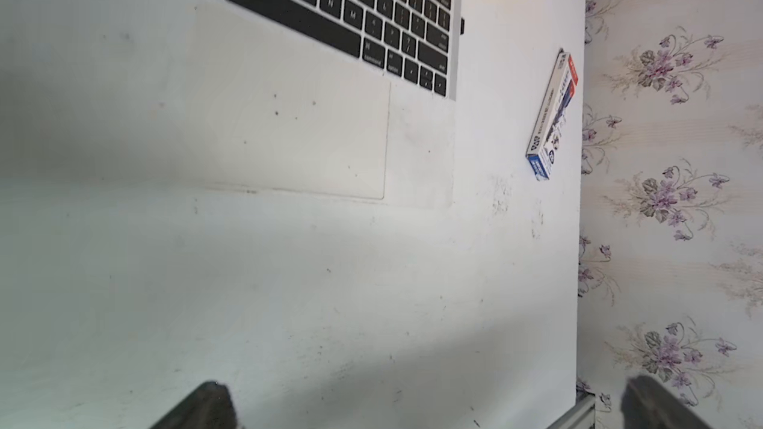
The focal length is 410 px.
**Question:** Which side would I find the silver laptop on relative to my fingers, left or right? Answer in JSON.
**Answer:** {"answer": "left"}

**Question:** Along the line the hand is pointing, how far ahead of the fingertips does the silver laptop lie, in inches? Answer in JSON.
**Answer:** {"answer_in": 5.7}

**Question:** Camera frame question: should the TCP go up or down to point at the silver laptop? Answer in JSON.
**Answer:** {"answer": "up"}

